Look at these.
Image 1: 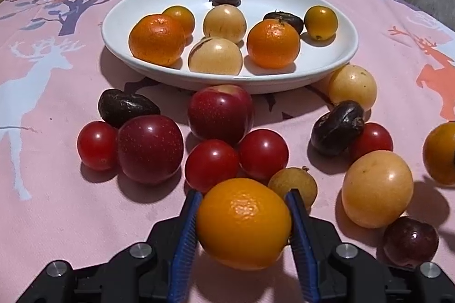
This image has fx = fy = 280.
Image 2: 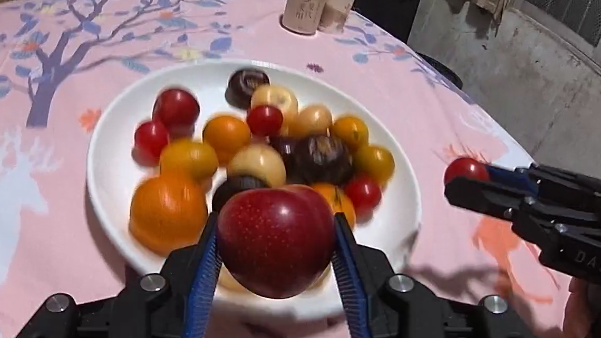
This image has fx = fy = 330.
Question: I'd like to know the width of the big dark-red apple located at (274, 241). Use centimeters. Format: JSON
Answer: {"estimate_cm": 3.8}

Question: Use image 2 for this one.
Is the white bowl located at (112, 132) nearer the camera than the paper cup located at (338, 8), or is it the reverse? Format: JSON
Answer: {"estimate": "white bowl"}

